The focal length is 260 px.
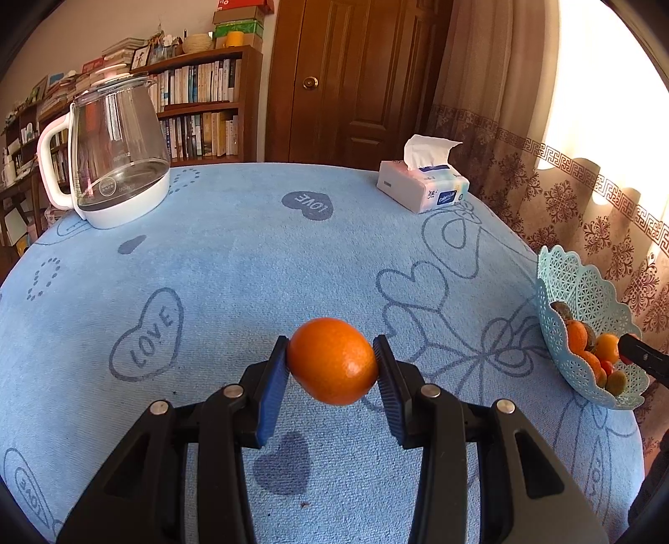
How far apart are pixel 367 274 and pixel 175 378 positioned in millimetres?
170

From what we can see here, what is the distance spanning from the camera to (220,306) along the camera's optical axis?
176 millimetres

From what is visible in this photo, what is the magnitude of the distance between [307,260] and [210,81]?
113.5 cm

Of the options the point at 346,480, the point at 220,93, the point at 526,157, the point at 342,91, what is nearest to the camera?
the point at 346,480

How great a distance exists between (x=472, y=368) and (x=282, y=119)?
130.5 centimetres

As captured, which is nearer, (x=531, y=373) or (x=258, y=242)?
(x=531, y=373)

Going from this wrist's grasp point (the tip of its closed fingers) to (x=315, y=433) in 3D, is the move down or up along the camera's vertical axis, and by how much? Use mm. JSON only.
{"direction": "down", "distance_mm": 52}

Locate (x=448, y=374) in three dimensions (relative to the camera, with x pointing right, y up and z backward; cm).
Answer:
(8.1, -6.8, -15.6)

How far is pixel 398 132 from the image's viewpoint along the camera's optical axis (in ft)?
3.729

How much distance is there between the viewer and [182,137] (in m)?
0.945

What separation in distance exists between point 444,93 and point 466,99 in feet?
0.455

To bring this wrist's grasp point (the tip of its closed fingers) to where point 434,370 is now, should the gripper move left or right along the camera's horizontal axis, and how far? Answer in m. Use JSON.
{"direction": "right", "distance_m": 0.071}

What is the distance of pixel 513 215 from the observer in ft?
2.223

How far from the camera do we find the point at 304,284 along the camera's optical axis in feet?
0.668

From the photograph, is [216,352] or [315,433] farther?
[216,352]

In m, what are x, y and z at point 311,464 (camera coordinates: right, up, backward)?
(-0.010, -0.098, -0.108)

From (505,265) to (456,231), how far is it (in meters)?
0.080

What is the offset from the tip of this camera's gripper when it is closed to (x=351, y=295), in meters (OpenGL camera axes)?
(0.015, 0.020, -0.071)

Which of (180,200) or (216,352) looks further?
(180,200)

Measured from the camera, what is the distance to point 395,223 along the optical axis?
0.297 metres

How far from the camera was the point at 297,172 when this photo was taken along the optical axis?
0.381 meters

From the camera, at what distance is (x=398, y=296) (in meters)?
0.207

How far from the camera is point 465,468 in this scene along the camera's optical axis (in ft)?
0.144

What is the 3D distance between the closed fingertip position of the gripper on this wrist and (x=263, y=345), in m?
0.054

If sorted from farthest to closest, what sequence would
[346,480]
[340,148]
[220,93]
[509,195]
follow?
[340,148]
[220,93]
[509,195]
[346,480]

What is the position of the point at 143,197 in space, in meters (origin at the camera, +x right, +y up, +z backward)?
(-0.230, 0.096, -0.242)

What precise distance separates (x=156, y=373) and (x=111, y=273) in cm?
12.3
